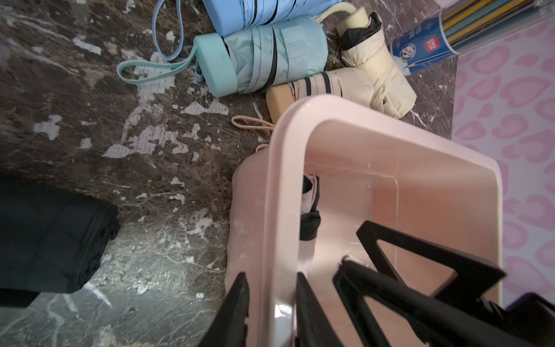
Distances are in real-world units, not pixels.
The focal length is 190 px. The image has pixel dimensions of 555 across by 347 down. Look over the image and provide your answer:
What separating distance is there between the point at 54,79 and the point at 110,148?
0.200ft

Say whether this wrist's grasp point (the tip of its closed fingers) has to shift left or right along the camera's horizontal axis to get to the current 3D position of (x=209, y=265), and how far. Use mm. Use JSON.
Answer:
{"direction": "left", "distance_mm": 65}

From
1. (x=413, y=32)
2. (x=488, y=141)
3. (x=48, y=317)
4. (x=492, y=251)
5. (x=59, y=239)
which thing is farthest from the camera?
(x=488, y=141)

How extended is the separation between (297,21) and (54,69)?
0.226 m

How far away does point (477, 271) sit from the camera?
0.387 feet

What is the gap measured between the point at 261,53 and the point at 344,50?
5.98 inches

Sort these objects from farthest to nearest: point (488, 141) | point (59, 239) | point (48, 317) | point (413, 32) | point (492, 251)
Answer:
point (488, 141) → point (413, 32) → point (492, 251) → point (48, 317) → point (59, 239)

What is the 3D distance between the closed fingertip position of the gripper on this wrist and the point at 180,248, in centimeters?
13.6

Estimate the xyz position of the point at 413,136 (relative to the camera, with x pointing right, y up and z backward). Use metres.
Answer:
(0.092, 0.022, -0.126)

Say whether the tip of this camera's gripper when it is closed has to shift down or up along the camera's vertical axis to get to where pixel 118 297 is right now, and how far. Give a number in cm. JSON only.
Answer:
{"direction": "down", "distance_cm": 5.2}

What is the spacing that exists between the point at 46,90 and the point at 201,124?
11.6 centimetres

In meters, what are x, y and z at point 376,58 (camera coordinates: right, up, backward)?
(0.147, 0.149, -0.269)

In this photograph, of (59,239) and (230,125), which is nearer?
(59,239)

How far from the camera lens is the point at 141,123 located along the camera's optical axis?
181 millimetres

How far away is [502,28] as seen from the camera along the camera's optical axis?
23.0cm

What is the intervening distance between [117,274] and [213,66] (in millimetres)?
195

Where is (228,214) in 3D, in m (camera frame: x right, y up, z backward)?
(-0.048, -0.043, -0.217)

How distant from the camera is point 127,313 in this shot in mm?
173

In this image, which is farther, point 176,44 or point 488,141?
point 488,141

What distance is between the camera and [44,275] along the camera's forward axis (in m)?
0.125

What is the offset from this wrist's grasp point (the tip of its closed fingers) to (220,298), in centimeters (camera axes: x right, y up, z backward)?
(-5.5, -7.7, -11.6)

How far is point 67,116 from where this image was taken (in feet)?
0.516

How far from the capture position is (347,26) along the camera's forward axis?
0.872 feet

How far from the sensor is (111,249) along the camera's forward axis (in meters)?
0.169

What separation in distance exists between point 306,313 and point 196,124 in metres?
0.188

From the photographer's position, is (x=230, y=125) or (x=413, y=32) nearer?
(x=230, y=125)

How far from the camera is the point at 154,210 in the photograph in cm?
18.5
